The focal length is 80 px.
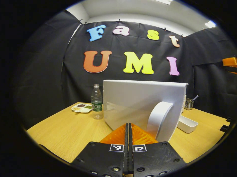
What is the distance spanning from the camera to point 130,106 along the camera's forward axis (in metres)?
0.179

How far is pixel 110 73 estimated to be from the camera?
0.782m

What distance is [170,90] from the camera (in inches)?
3.97

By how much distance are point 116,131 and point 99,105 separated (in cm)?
30.4

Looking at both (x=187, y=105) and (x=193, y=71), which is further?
(x=193, y=71)

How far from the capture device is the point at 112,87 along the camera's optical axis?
25.2 centimetres

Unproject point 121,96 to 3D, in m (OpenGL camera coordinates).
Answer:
(0.007, -0.023, -0.212)

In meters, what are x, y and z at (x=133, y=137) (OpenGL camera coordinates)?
(0.018, -0.077, -0.087)

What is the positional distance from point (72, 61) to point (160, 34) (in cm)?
126.4

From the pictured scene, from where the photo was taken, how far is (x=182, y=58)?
73.8cm

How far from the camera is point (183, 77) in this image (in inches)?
28.86

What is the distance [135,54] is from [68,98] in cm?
92.2

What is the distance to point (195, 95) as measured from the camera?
666 millimetres

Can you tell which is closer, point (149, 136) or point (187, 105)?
point (149, 136)

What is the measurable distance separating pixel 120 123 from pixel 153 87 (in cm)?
16.6

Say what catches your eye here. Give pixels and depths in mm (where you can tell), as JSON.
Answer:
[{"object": "sectioned dish", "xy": [81, 107], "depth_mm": 517}, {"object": "water bottle", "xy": [97, 101]}, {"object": "microwave door", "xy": [144, 103], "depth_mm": 143}]

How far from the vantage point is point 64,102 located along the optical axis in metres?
0.695
